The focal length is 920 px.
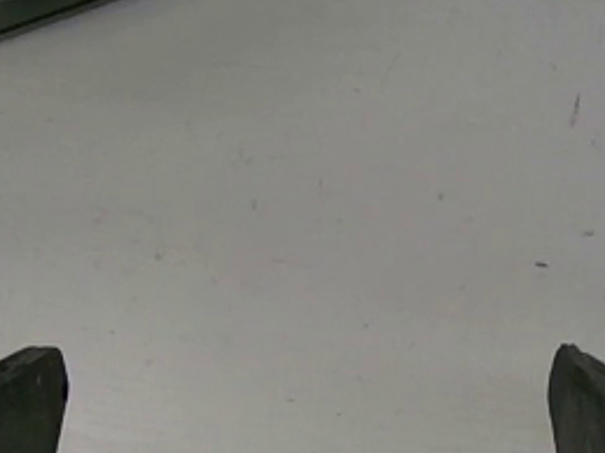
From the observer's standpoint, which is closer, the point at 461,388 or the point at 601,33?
the point at 461,388

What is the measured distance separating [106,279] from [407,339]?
14.1 centimetres

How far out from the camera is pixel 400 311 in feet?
1.170

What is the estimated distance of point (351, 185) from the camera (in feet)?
1.276

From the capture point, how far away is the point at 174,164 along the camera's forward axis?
0.424 m

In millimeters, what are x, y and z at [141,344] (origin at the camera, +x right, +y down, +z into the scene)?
(-68, 50, 388)

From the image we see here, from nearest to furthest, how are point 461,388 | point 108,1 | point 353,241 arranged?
point 461,388
point 353,241
point 108,1

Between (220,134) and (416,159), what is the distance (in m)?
0.095

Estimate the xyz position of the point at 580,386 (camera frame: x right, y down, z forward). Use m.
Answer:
(0.041, 0.024, 0.132)

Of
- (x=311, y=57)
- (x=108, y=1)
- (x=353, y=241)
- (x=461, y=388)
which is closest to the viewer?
(x=461, y=388)

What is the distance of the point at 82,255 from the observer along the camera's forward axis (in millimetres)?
419

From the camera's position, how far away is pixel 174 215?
412 mm

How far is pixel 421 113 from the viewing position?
0.393 m

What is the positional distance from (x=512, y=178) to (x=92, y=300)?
18.9 centimetres

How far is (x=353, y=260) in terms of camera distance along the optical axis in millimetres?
373

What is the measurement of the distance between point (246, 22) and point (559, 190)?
178 millimetres

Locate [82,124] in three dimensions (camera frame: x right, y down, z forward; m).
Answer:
(-0.106, -0.049, 0.453)

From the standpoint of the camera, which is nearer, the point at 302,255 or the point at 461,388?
the point at 461,388

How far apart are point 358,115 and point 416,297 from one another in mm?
91

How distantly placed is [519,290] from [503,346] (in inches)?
0.91

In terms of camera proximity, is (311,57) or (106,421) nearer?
(106,421)

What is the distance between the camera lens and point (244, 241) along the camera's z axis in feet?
1.292

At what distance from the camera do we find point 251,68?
434mm
